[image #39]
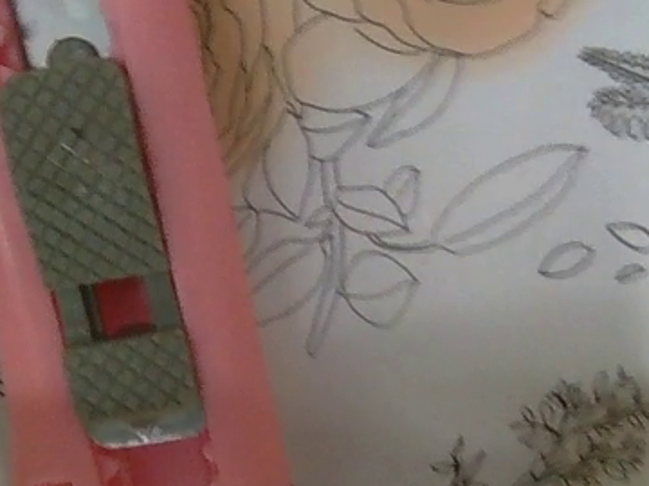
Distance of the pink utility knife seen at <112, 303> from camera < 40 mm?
no
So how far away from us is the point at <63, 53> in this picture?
~72 mm
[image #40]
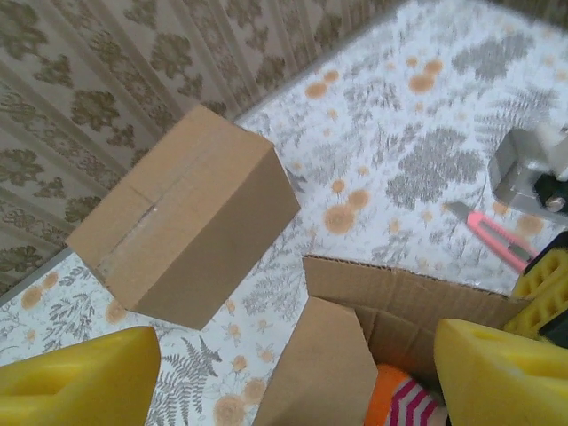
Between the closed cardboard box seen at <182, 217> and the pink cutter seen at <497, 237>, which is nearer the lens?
the closed cardboard box
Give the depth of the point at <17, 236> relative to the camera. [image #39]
~70 mm
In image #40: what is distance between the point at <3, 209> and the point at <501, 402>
~675 mm
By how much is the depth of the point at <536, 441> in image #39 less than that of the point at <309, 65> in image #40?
595 mm
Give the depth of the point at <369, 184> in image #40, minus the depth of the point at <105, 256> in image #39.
451 mm
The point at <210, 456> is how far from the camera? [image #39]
~78 mm
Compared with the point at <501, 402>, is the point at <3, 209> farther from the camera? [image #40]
yes
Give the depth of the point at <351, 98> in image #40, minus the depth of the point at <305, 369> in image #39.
517 mm
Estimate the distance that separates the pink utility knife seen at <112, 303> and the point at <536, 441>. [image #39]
~59 mm
